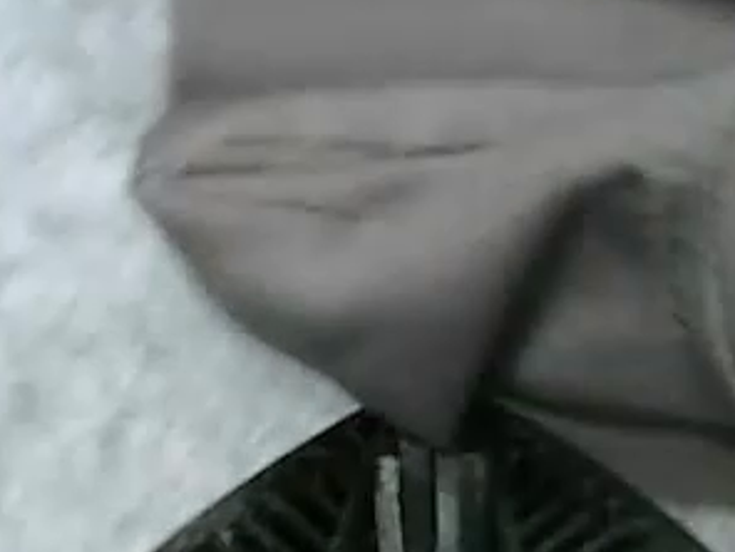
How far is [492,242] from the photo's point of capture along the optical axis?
104 mm

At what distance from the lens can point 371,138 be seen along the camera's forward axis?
108 mm

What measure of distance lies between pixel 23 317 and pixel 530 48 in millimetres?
58

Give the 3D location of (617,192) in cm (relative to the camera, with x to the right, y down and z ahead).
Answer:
(2.3, -0.8, 10.4)

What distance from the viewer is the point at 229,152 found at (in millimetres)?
109

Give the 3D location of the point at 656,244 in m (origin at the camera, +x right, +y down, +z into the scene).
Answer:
(0.027, -0.003, 0.105)

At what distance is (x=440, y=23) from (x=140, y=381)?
48 millimetres

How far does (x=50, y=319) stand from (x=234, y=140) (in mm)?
28

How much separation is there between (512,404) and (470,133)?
30 mm

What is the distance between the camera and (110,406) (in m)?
0.12

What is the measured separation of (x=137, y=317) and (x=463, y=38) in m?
0.04

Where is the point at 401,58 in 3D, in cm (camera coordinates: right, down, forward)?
(0.3, -2.1, 10.7)

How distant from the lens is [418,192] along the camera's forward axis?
0.348 ft

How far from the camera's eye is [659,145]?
0.337 ft

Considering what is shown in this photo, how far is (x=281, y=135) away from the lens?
0.11 meters

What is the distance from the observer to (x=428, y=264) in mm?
105

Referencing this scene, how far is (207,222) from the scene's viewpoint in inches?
4.29

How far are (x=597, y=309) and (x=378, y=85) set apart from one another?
0.03 meters
